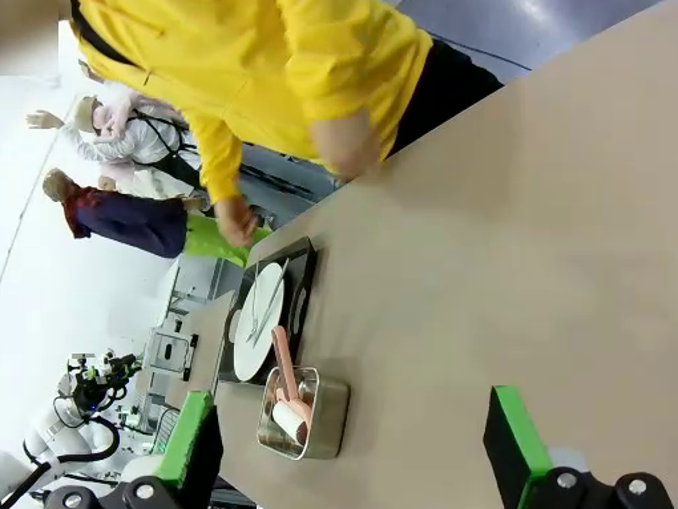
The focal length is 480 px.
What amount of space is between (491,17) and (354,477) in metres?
2.33

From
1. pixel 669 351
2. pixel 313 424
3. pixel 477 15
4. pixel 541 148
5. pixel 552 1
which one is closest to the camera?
pixel 669 351

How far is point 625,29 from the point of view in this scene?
403mm

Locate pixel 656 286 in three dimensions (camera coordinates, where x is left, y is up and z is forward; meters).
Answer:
(-0.238, -0.022, 0.307)

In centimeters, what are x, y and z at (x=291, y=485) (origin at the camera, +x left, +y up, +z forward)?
(7.6, -35.5, 68.2)

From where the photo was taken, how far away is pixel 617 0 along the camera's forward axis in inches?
56.82

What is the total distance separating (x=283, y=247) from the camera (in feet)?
3.29

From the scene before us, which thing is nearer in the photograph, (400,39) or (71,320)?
(400,39)

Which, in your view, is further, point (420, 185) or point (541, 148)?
point (420, 185)

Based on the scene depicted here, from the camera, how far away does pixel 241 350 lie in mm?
1042

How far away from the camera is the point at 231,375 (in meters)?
1.08

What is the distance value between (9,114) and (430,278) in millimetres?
3964

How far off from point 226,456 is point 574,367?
833 mm

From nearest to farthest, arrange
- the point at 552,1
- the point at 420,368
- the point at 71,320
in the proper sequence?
the point at 420,368
the point at 552,1
the point at 71,320

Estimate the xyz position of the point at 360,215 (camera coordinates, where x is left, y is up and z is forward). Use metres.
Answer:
(-0.035, 0.063, 0.782)

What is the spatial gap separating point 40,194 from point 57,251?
474 millimetres

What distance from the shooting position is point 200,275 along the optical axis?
385.4 centimetres

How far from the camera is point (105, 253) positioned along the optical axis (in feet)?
11.35

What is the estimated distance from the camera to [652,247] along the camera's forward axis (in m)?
0.32

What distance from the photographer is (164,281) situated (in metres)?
3.68

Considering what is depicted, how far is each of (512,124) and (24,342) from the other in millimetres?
3680

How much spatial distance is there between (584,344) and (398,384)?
250 millimetres

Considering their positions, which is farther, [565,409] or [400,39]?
[400,39]
